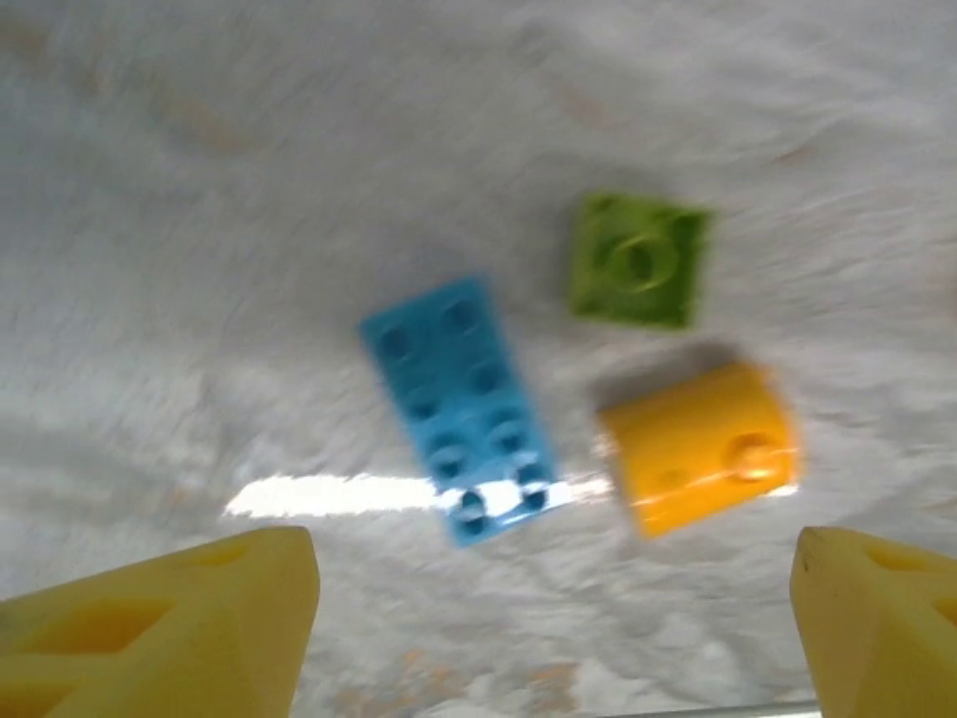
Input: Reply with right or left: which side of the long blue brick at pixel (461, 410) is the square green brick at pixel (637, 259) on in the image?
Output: right
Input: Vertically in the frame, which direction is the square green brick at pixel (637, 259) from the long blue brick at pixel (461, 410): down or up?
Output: up
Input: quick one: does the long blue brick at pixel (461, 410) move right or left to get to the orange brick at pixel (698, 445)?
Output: right
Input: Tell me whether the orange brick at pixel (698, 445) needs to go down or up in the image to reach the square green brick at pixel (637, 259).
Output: up
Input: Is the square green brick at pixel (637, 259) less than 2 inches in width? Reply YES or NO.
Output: YES
